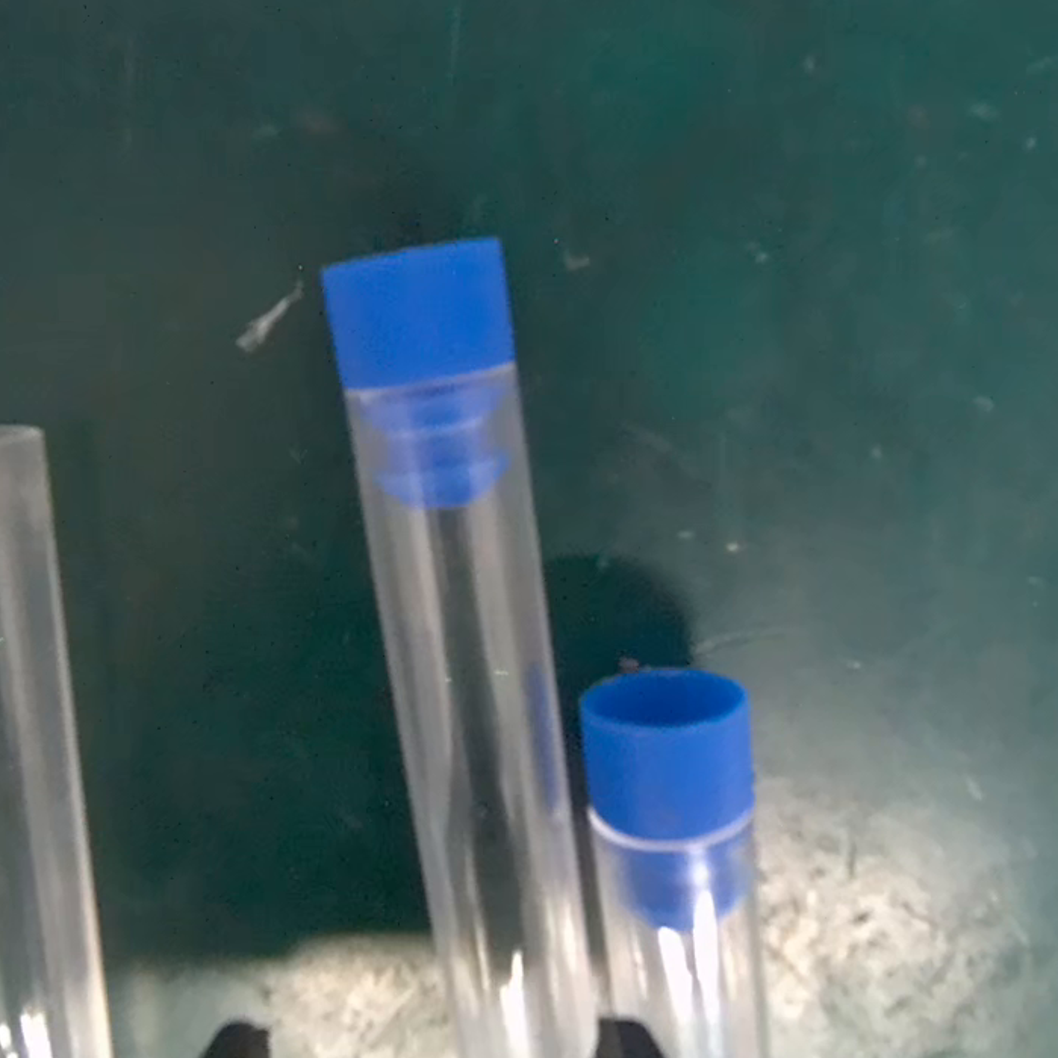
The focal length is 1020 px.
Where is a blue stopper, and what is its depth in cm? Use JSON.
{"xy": [420, 321], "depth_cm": 8.2}
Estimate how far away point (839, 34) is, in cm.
8.8
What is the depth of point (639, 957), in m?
0.095
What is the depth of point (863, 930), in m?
0.105
